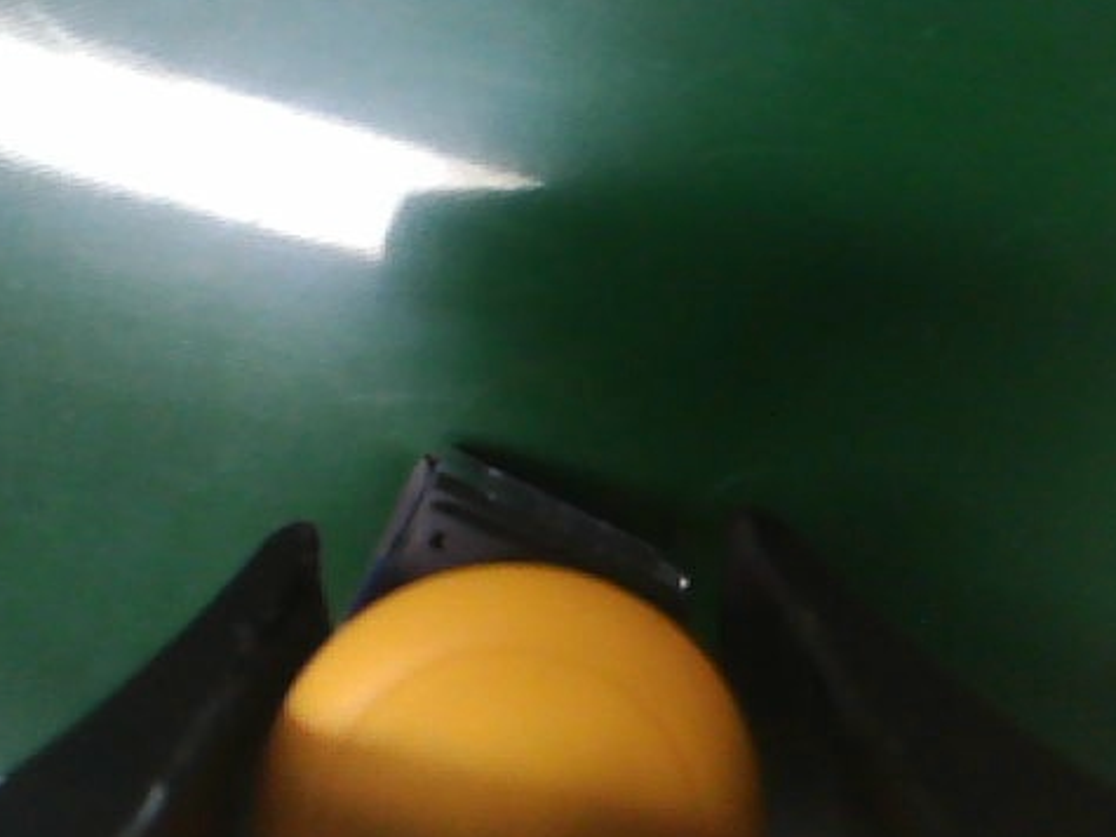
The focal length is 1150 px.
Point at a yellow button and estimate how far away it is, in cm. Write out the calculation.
Pixel: (508, 722)
Opposite edges: (276, 725), (741, 725)
Span in pixels = 741 - 276 = 465 px
Actual span ≈ 3.2 cm
Depth = focal length · actual span / span in pixels = 1150 · 3.2 / 465 = 7.9 cm
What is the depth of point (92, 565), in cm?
16.3
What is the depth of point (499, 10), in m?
0.16
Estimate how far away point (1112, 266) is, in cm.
16.0
